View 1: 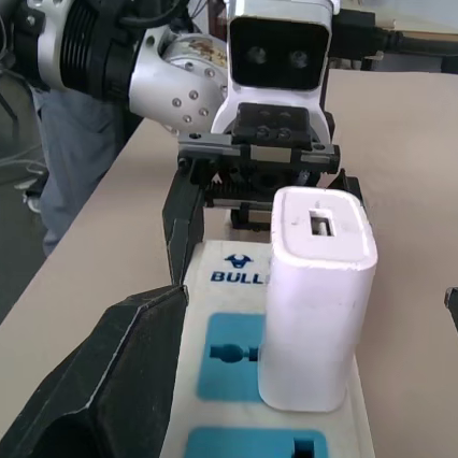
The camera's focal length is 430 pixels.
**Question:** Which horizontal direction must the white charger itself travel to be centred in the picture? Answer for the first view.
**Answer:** Left.

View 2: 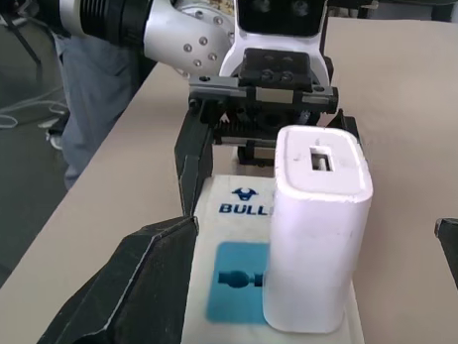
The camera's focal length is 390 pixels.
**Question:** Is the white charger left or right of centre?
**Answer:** Right.

